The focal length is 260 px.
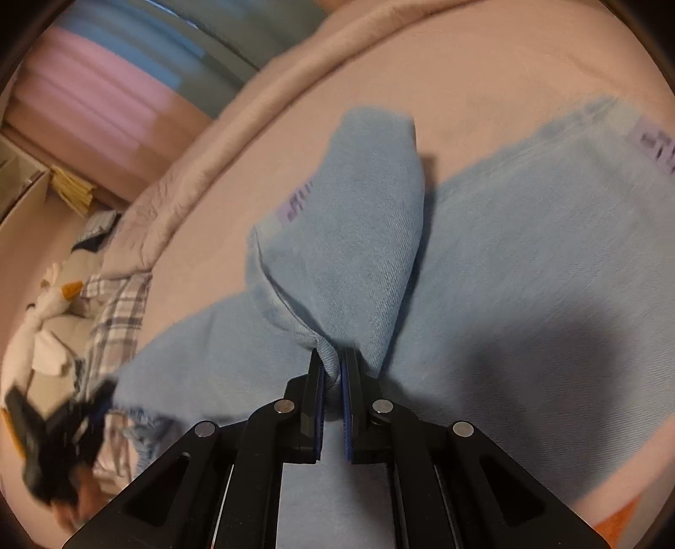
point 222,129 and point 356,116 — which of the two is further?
point 222,129

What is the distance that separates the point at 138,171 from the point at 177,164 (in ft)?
1.396

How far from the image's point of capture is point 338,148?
15.5 centimetres

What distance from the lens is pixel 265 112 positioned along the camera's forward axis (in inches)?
19.28

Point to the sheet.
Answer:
(485, 64)

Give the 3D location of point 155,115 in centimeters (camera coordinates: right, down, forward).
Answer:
(-98.1, -94.5, 89.2)

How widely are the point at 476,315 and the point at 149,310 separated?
79.3cm

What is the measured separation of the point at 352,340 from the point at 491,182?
119 millimetres

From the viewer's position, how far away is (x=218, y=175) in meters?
0.613

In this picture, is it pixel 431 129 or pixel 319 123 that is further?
pixel 319 123

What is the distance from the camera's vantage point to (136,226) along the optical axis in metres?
0.838

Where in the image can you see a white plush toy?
(46, 333)

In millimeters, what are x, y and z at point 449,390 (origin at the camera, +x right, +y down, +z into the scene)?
(50, 45, 103)

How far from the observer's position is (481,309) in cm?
10.7

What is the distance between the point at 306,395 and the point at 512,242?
11.6 cm

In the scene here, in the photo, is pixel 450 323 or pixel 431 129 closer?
pixel 450 323

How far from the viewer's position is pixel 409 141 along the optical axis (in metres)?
0.134

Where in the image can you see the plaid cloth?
(114, 316)

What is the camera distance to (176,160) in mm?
1125

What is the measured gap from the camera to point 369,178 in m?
0.139
